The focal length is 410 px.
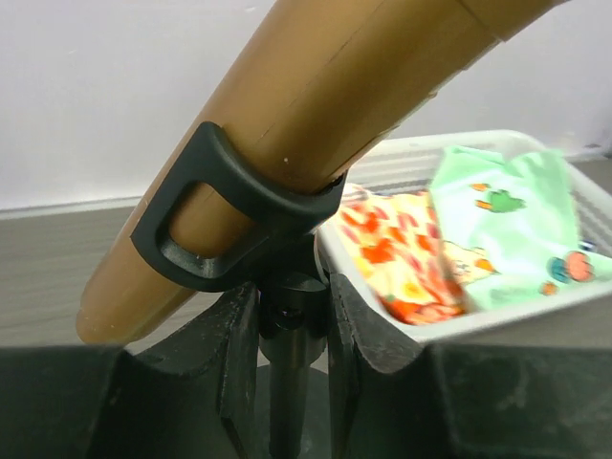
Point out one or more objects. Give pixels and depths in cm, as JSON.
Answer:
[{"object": "clip", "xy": [208, 229], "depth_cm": 9.6}]

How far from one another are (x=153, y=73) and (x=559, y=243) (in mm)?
504

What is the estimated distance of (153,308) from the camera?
12.1cm

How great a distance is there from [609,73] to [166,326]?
768 mm

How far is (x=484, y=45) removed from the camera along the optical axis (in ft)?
0.215

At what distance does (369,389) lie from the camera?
0.180 feet

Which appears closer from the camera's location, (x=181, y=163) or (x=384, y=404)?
(x=384, y=404)

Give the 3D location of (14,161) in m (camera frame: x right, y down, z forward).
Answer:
(-0.357, -0.084, 0.496)

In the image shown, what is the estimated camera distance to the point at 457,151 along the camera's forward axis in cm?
54.5

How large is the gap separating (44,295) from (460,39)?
1.589 ft

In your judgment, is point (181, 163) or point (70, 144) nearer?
point (181, 163)

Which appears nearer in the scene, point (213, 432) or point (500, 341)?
point (213, 432)

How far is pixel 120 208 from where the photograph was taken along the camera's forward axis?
1.756ft

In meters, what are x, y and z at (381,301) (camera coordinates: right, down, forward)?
(0.069, 0.067, 0.385)

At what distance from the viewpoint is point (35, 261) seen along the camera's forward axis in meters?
0.461

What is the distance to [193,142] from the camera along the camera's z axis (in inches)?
3.27

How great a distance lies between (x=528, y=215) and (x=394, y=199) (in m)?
0.161

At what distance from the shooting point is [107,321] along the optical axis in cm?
13.0
